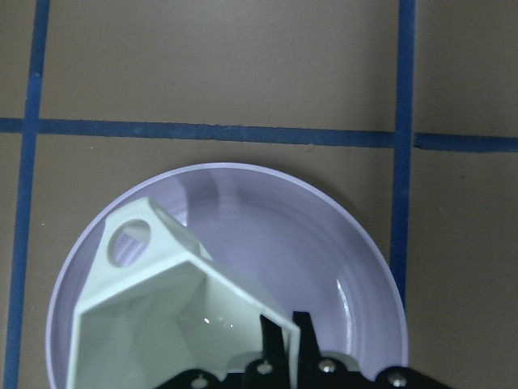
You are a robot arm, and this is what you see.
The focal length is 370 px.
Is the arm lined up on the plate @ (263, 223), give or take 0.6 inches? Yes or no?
no

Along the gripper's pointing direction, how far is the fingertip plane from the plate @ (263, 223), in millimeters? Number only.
67

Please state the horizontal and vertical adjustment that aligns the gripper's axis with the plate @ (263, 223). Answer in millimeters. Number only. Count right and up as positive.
(-11, 34)

